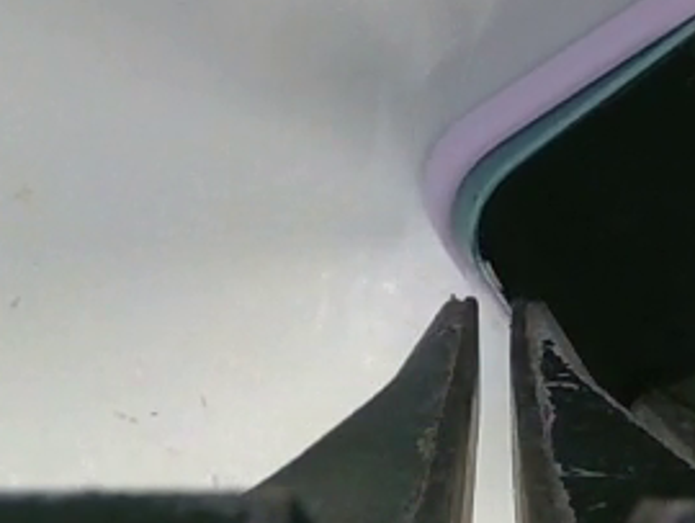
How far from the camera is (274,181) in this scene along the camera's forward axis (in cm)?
15.5

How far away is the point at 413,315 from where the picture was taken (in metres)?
0.171

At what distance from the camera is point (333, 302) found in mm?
166

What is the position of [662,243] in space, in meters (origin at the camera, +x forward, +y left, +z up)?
(0.163, -0.053, 0.003)

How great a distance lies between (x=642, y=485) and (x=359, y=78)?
0.085 meters

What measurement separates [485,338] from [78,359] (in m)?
0.065

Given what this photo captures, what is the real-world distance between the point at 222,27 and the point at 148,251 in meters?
0.036

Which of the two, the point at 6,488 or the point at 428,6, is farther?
the point at 6,488

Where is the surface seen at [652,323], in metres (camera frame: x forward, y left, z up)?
(0.170, -0.053, -0.010)

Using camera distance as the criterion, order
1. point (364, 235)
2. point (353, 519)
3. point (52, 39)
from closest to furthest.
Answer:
point (353, 519)
point (52, 39)
point (364, 235)

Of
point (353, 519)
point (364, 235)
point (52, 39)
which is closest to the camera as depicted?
point (353, 519)

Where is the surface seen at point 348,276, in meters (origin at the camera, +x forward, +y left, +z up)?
(0.165, -0.001, -0.002)

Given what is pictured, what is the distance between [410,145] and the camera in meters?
0.156

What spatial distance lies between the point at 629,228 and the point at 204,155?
68 mm

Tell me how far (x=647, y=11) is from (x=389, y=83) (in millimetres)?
42

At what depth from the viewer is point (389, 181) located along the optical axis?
6.23 inches

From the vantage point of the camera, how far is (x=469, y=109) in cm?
15.5

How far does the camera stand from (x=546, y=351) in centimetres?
12.1

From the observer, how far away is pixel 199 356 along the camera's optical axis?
0.166m

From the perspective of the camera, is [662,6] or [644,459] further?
[662,6]

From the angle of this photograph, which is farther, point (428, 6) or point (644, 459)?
point (428, 6)

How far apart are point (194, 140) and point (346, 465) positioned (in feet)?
0.237

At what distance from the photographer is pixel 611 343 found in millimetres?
169
